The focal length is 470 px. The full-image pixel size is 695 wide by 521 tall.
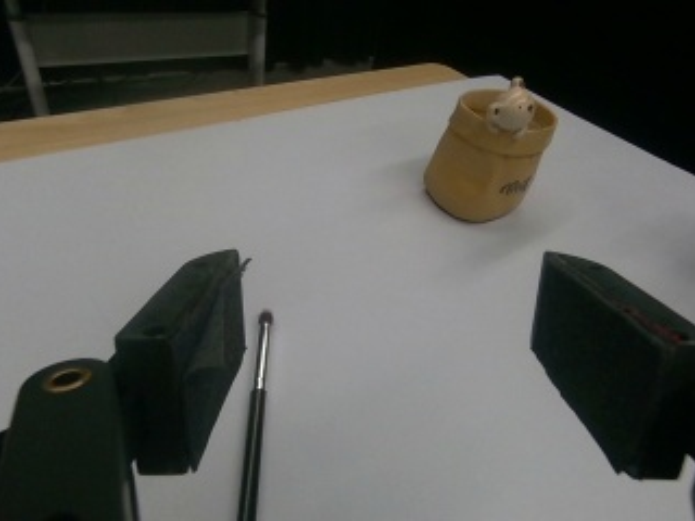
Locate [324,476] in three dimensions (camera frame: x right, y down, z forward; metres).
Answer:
(-0.010, 0.094, 0.204)

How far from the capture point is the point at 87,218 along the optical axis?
11.78 inches

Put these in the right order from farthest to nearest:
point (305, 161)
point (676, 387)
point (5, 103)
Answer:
point (5, 103) → point (305, 161) → point (676, 387)

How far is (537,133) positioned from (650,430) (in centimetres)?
29.4

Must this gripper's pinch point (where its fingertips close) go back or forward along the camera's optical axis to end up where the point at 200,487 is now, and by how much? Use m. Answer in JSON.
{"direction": "forward", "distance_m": 0.078}

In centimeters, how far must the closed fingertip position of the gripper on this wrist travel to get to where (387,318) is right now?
16.8

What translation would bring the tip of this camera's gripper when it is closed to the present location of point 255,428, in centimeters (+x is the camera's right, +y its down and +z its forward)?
(-5.0, 6.8, 9.8)

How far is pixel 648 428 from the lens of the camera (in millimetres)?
70

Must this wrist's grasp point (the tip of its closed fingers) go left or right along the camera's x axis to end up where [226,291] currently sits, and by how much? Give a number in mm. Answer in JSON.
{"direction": "left", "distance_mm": 31}

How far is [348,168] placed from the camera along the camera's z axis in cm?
39.7

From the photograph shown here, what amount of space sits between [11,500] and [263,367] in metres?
0.192

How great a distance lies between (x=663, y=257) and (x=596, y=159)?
0.155 meters

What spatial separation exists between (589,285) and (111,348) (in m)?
0.222

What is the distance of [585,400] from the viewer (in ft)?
0.275

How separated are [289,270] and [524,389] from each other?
152mm

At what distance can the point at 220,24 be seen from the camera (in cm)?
160.8

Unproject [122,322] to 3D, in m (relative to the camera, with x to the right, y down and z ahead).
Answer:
(-0.117, 0.032, 0.244)

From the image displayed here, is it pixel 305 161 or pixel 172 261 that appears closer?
pixel 172 261

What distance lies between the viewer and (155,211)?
12.41 inches

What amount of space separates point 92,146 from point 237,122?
0.122 m

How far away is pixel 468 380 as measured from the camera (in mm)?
255

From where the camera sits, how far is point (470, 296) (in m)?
0.304

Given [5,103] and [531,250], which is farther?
[5,103]

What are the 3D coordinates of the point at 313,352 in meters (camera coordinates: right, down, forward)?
(-0.018, 0.049, 0.251)

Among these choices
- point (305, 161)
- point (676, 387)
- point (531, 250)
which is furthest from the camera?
point (305, 161)

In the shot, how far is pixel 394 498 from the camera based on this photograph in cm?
20.2

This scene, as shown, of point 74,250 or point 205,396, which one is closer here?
point 205,396
